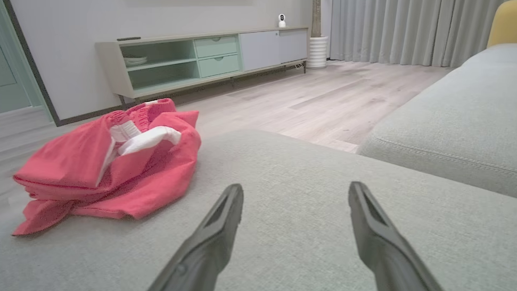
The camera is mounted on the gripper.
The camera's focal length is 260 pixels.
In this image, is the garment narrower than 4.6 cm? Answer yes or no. No
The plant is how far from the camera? The picture puts the plant at a depth of 331 cm.
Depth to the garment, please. The camera sees the garment at a depth of 28 cm.
